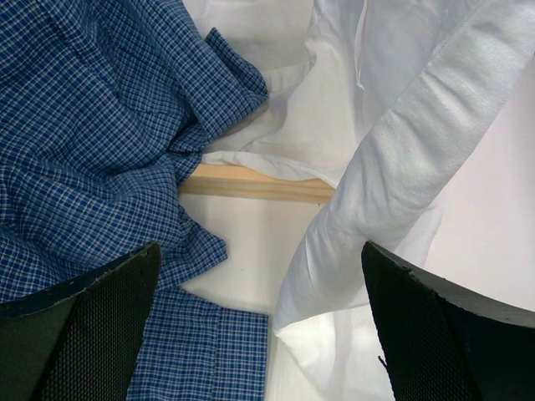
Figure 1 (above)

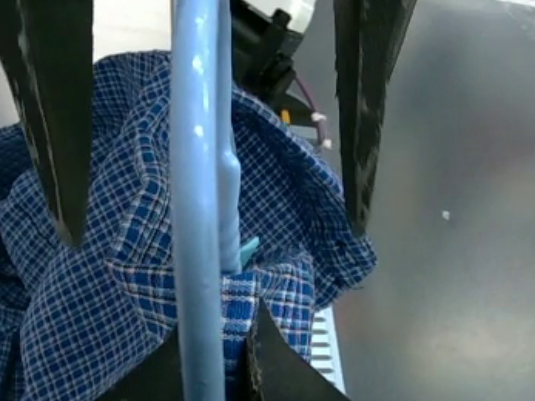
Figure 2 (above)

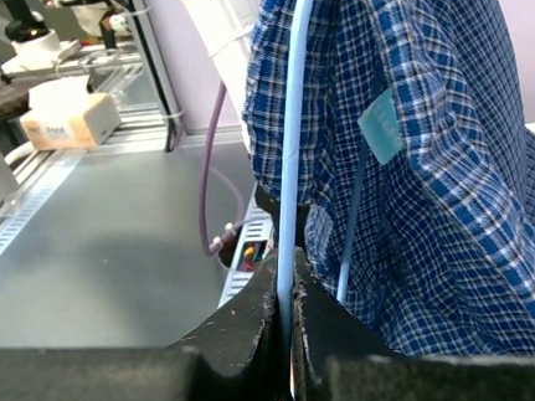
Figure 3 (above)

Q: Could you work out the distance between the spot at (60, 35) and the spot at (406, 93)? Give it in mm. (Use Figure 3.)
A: That's roughly 1418 millimetres.
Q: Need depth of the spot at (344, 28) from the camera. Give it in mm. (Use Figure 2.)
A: Around 132 millimetres.
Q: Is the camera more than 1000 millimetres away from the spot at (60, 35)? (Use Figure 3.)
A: Yes.
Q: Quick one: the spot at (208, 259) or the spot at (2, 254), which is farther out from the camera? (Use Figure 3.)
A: It's the spot at (2, 254).
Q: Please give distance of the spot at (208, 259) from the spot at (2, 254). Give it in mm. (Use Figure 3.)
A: It's about 308 millimetres.
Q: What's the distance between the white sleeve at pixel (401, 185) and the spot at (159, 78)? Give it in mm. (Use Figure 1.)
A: About 322 millimetres apart.
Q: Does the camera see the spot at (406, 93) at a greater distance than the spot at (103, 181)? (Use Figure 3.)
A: No.
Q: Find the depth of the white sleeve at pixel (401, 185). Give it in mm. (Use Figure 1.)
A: Depth: 129 millimetres.
